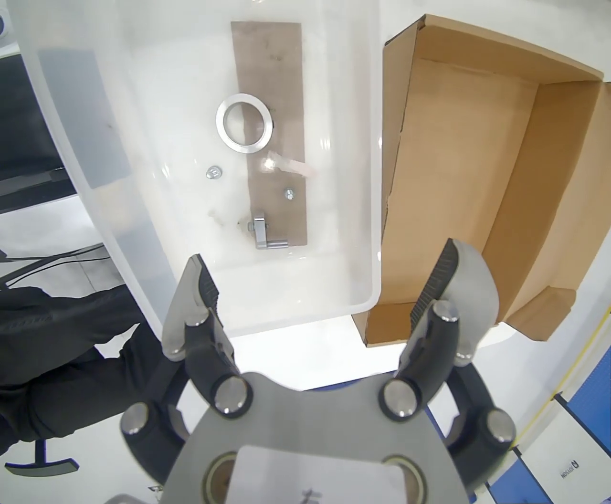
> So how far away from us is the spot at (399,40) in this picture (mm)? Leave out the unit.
172
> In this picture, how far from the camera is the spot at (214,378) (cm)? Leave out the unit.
6.6
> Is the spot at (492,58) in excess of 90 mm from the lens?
Yep
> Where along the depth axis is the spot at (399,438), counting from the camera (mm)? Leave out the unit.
51
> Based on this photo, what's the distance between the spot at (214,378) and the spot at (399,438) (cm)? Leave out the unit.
5.2
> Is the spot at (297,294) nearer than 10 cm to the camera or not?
Nope
